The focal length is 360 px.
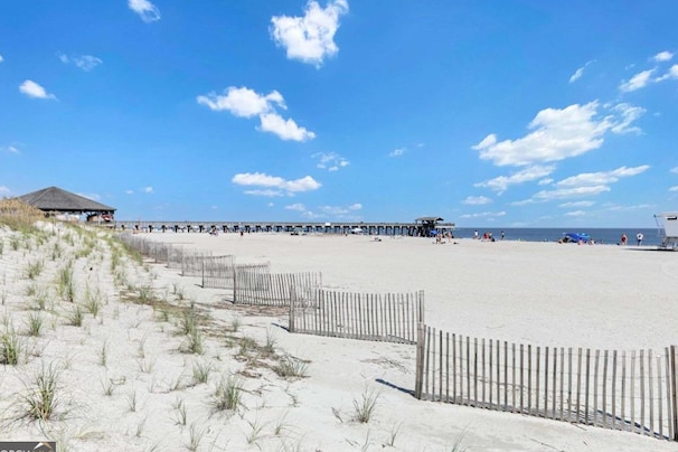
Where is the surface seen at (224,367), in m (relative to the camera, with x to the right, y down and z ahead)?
(-1.73, 2.14, 5.37)

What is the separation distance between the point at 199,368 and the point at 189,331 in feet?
6.78

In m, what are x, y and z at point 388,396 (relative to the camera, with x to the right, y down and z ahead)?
(0.73, 2.50, 5.21)

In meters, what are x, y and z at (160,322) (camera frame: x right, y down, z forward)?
(-3.57, 1.94, 7.15)

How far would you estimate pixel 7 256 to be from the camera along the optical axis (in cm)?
949

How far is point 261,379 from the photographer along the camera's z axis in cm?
518

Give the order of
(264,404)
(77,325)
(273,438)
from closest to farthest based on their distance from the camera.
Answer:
1. (273,438)
2. (264,404)
3. (77,325)

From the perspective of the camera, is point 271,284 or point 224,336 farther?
point 271,284

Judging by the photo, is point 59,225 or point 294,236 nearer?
point 59,225

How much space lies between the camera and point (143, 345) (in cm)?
572

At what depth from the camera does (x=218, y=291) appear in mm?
13050

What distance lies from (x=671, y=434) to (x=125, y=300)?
9.97 m

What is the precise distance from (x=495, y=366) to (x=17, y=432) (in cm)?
692

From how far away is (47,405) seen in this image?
3.34m

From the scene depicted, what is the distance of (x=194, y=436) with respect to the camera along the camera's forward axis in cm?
351

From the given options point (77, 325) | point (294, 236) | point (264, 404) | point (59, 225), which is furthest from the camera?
point (294, 236)

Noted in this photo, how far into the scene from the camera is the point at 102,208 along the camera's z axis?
99.9 ft

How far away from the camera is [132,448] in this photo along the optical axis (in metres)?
3.23

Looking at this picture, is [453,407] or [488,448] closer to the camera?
[488,448]

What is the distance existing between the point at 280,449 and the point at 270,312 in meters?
6.85

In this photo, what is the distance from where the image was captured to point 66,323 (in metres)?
5.73

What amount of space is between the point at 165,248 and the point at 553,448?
20.8m

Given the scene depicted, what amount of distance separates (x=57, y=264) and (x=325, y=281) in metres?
9.68
